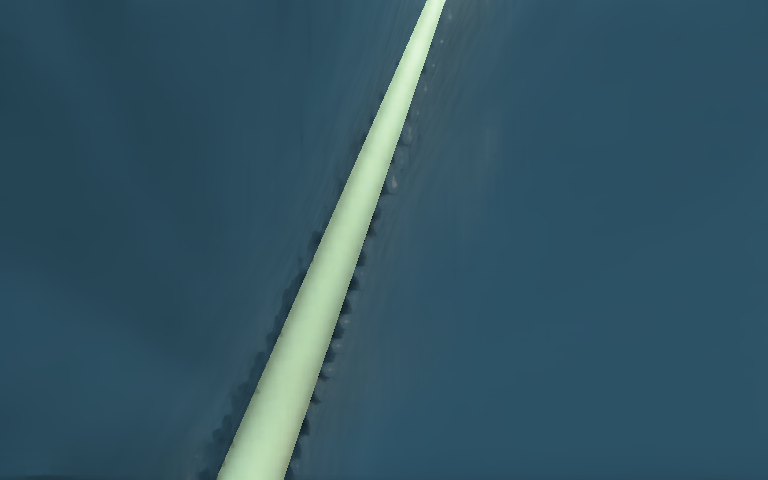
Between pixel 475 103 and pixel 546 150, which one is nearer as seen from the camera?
pixel 546 150

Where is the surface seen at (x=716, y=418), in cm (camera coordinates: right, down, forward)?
(4.0, 2.2, 3.7)

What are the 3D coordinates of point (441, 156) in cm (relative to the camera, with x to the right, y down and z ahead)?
(4.7, -6.8, 24.8)

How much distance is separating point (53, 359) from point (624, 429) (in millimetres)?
112

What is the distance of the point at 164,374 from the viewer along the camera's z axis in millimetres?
130

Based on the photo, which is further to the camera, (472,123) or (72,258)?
(472,123)

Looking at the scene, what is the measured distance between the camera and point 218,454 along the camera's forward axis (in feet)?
1.289

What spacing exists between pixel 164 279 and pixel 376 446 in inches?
4.64

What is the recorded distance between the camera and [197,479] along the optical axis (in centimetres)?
31.0

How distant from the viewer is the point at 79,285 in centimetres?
6.7

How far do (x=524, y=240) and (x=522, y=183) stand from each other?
0.080 ft

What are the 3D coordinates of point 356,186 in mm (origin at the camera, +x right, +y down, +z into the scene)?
(-78, -152, 858)

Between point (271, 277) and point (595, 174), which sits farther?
point (271, 277)

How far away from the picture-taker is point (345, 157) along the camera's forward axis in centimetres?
54.8

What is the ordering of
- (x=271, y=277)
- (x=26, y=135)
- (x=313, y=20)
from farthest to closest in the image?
1. (x=271, y=277)
2. (x=313, y=20)
3. (x=26, y=135)

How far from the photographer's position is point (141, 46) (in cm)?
6.0

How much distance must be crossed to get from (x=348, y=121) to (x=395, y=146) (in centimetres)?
61.8

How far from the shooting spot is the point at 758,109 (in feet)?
0.146

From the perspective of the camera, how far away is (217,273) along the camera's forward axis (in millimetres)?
146

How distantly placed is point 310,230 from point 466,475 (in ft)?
1.316

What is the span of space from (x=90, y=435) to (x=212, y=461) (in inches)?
14.19

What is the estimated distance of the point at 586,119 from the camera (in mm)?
83

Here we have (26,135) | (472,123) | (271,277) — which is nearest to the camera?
(26,135)
